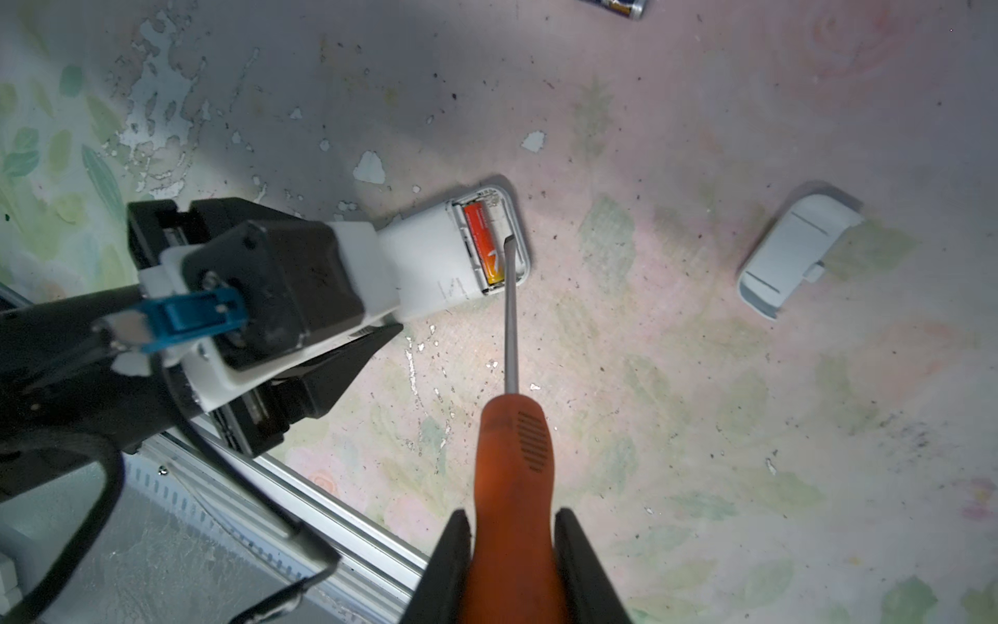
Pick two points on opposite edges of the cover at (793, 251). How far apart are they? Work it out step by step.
Physical span ≈ 3.2 cm
Endpoints: (768, 232), (820, 272)
Span in pixels = √((820 - 768)² + (272 - 232)²) = 66 px
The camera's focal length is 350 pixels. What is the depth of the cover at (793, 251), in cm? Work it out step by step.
Distance from the camera = focal length · physical span / span in pixels = 350 · 3.2 / 66 = 17.0 cm
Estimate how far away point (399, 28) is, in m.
0.188
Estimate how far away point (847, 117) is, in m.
0.160
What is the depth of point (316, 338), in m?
0.095
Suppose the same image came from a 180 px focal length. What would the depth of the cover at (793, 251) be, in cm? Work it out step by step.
Distance from the camera = focal length · physical span / span in pixels = 180 · 3.2 / 66 = 8.7 cm
